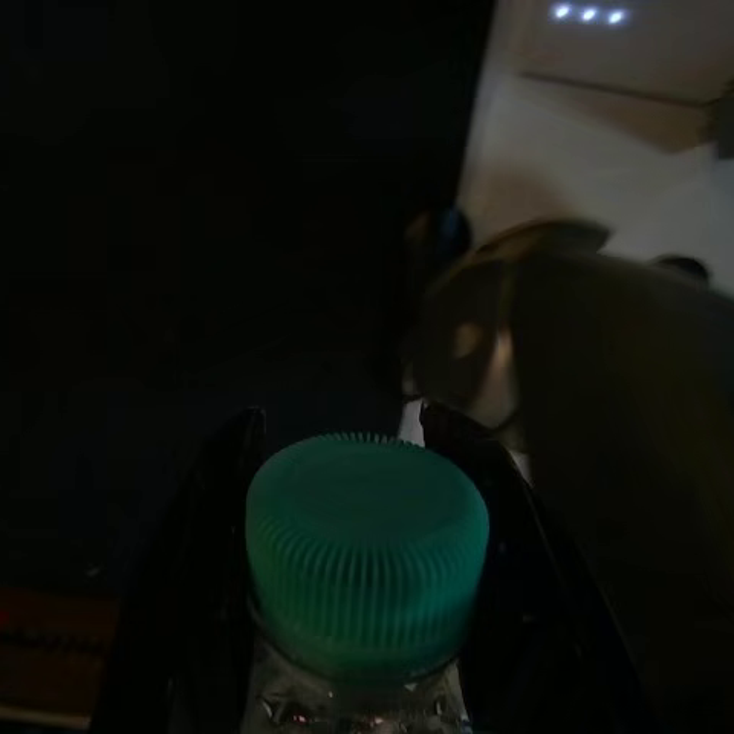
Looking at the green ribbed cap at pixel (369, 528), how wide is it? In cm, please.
2.7 centimeters
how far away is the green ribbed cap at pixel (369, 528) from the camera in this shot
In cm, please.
6.9 centimeters
